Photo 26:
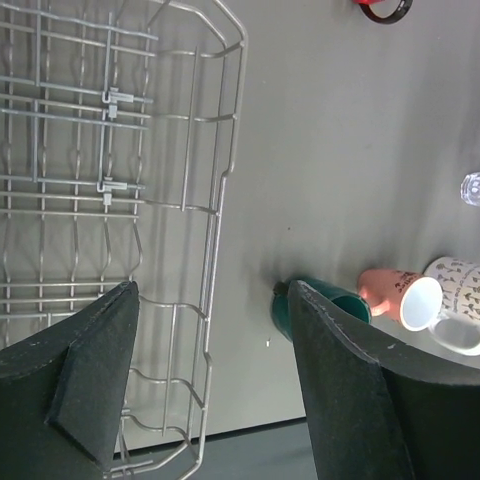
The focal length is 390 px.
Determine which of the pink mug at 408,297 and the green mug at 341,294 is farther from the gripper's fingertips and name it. The pink mug.
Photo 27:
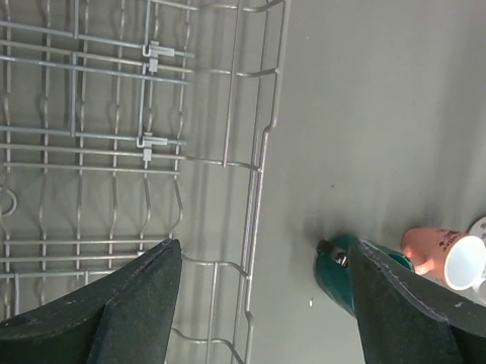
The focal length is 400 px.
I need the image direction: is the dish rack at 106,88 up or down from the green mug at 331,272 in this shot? Up.
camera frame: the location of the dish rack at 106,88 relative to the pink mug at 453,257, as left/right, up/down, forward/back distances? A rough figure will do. 370 mm left, 172 mm up, 107 mm back.
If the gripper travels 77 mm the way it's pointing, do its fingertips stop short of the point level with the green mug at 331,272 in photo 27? Yes.
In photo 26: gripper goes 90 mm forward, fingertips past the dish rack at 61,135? No.
